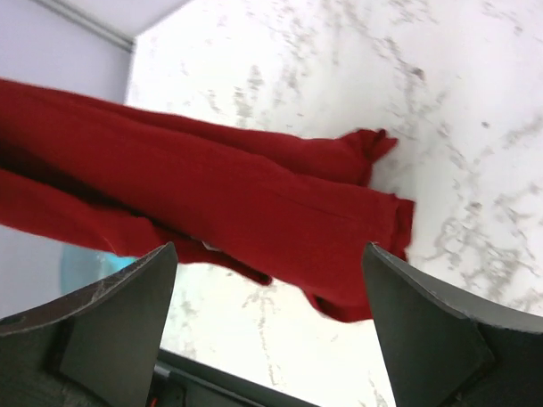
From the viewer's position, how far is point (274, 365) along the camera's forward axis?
448mm

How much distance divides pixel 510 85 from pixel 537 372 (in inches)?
14.41

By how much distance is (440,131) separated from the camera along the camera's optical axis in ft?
1.21

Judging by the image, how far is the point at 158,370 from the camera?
0.59 meters

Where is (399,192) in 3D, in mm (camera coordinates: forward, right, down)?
(384, 142, -12)

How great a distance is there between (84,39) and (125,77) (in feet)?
0.40

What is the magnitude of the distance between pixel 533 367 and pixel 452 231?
322 millimetres

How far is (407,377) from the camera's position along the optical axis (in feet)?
0.33

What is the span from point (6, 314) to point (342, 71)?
2.587 feet

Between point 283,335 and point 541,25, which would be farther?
point 283,335

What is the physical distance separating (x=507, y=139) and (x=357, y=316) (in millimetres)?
230

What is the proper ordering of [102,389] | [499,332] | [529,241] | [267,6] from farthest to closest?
[267,6] → [529,241] → [102,389] → [499,332]

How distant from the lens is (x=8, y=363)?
5.6cm

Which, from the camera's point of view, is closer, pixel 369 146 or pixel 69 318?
pixel 69 318

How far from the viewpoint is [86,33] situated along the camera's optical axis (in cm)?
84.1

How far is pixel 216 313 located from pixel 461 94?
435 millimetres

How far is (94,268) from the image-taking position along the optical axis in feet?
2.56

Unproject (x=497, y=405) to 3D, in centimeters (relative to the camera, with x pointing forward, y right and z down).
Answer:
(6.4, 4.2, 3.8)

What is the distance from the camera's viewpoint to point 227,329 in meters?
0.51

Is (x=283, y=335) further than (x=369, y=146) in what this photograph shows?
Yes

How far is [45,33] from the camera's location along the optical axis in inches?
30.36

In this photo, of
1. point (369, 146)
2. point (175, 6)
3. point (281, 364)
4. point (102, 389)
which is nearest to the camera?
point (102, 389)

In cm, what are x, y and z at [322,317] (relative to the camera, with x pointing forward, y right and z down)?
(41.7, 6.1, 13.7)
